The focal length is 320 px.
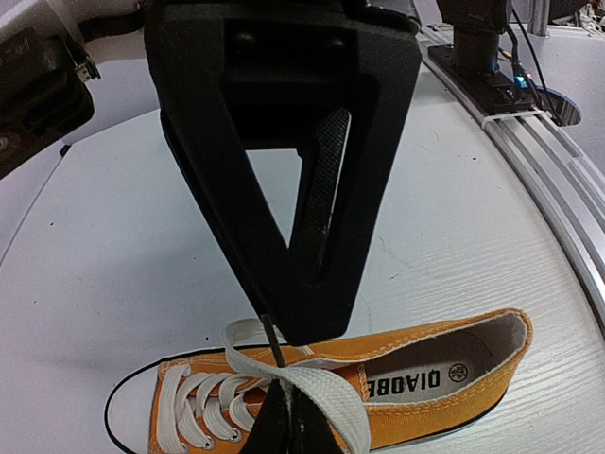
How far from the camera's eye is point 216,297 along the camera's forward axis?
0.25m

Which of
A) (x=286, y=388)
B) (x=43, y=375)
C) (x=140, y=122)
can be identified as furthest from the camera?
(x=140, y=122)

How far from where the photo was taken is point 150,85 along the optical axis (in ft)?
1.77

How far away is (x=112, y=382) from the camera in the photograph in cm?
21.2

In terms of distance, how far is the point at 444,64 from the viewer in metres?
0.38

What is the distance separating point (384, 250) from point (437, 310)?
64 mm

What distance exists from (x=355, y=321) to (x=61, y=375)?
0.27m

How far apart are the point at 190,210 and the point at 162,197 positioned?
5.6 centimetres

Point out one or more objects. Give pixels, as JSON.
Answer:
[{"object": "shoe", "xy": [425, 397]}, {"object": "white lace", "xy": [326, 392]}]

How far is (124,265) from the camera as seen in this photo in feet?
0.97

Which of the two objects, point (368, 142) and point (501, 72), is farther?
point (501, 72)

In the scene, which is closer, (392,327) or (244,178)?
(244,178)

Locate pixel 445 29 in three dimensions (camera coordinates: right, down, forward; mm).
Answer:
(285, -361, 488)

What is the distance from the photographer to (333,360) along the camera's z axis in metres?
0.13

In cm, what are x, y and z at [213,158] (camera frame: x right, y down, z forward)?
(-1.6, -1.2, 6.2)

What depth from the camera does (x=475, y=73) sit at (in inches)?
13.55

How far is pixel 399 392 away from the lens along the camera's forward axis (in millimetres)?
154

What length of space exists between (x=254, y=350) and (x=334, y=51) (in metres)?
0.17
